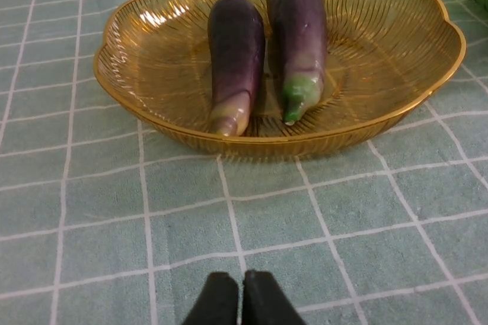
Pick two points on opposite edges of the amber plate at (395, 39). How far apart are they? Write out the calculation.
True size ≈ 23.4 cm
Edge pixels: (94, 71), (465, 48)
Size in the image = √((465 − 94)² + (71 − 48)²) = 372 px
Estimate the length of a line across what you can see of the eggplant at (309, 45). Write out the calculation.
True size ≈ 3.4 cm
Edge pixels: (279, 50), (327, 43)
Size in the image = √((327 − 279)² + (50 − 43)²) = 49 px
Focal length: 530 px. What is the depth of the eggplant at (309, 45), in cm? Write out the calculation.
Depth = focal length × true size ÷ size in the image = 530 × 3.4 ÷ 49 = 36.8 cm
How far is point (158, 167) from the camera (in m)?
0.33
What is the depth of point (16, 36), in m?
0.48
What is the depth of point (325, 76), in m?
0.39
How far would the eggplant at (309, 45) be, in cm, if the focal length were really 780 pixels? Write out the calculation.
Depth = focal length × true size ÷ size in the image = 780 × 3.4 ÷ 49 = 54.1 cm
